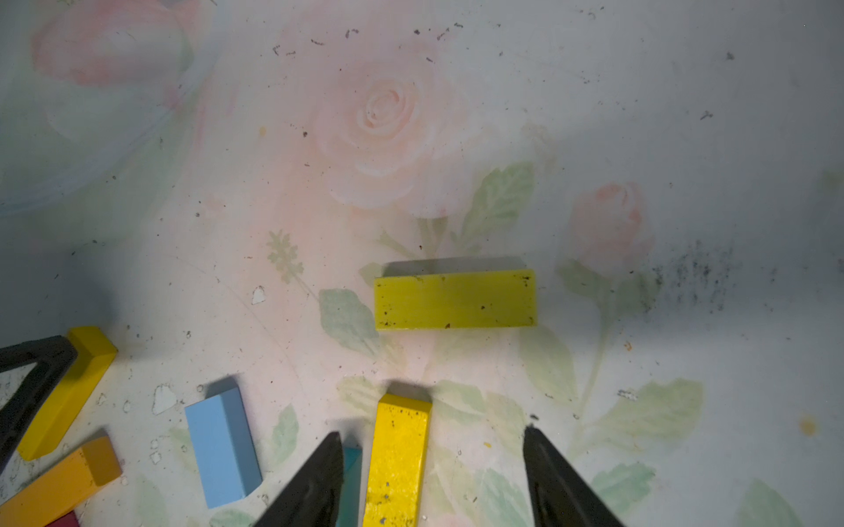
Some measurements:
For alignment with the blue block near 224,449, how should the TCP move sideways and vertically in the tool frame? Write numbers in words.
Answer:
Left twelve centimetres, down nine centimetres
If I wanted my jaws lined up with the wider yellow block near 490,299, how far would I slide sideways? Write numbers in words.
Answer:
Right four centimetres
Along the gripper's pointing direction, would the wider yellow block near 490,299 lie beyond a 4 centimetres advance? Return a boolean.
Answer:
True
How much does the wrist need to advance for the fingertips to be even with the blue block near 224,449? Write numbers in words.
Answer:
Five centimetres
